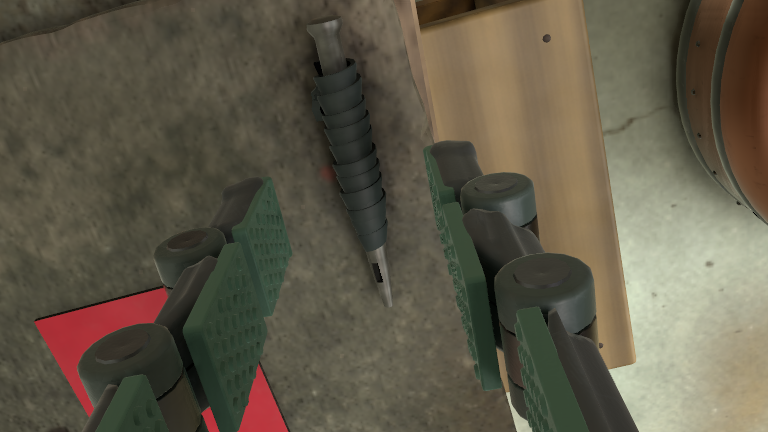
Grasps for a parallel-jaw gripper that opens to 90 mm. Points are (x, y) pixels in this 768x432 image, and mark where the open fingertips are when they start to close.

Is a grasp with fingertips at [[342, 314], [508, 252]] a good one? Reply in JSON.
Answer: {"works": false, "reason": "off_balance"}

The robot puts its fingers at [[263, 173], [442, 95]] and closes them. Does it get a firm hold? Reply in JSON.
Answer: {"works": true}

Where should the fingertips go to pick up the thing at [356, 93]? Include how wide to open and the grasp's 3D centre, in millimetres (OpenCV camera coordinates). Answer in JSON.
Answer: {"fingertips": [[303, 181], [417, 157]], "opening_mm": 37, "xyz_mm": [-8, -15, 221]}

